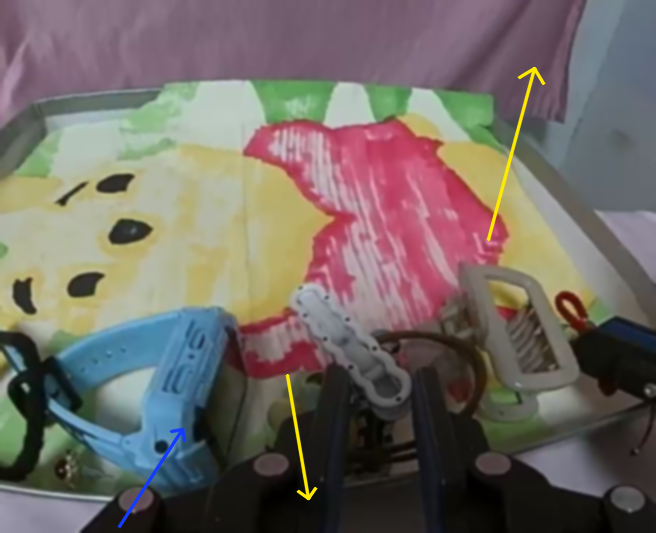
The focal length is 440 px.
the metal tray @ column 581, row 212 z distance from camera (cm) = 23.0
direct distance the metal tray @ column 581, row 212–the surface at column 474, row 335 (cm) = 14.1
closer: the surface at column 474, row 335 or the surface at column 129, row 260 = surface at column 474, row 335
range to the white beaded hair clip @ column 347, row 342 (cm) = 13.8
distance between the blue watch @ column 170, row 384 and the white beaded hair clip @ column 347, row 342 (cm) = 5.7
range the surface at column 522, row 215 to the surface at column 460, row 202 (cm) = 4.2
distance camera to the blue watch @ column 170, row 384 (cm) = 10.6
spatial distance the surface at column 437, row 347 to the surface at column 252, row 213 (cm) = 12.4
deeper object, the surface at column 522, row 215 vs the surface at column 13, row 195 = surface at column 522, row 215
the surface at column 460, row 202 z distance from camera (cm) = 26.3
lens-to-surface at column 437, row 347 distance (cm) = 15.6
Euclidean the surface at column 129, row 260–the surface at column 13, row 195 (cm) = 10.5
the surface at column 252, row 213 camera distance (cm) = 23.1
